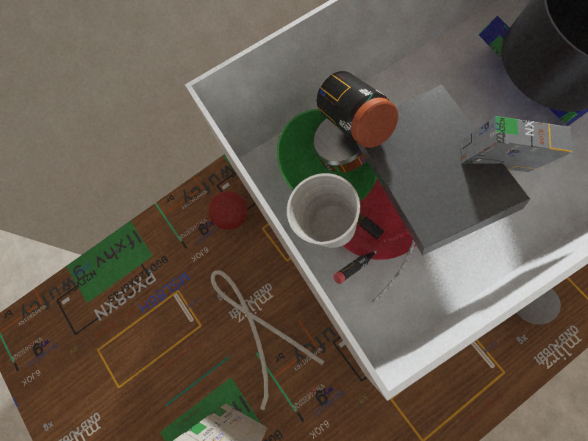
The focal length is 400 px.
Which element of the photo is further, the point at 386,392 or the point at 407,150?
the point at 407,150

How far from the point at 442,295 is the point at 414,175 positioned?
0.209 metres

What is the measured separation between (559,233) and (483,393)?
0.865 ft

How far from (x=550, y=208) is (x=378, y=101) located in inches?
14.03

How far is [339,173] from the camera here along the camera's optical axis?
0.626m

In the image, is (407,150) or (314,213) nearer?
(407,150)

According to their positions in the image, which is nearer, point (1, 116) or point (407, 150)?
point (407, 150)

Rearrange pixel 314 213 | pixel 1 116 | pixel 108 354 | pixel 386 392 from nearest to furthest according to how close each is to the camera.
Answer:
1. pixel 386 392
2. pixel 314 213
3. pixel 108 354
4. pixel 1 116

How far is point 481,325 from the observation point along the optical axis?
0.379 metres

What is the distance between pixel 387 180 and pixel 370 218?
0.142 m

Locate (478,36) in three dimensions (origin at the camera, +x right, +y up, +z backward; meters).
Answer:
(0.323, 0.323, -0.703)

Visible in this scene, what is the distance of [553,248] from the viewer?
0.559 metres

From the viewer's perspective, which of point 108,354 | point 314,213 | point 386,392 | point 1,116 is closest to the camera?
point 386,392

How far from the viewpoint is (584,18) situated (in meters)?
0.583

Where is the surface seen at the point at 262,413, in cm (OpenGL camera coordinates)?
(-4.4, -27.5, -57.0)

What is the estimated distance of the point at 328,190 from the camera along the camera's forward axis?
515 mm

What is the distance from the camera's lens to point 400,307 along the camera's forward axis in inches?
23.24

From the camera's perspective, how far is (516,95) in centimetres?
66.7

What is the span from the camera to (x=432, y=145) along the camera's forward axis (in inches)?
19.49

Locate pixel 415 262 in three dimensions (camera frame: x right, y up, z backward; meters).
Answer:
(0.184, -0.063, -0.606)

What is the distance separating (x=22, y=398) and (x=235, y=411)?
32.9 cm

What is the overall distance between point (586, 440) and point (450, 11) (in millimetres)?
1416

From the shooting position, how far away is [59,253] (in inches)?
63.60
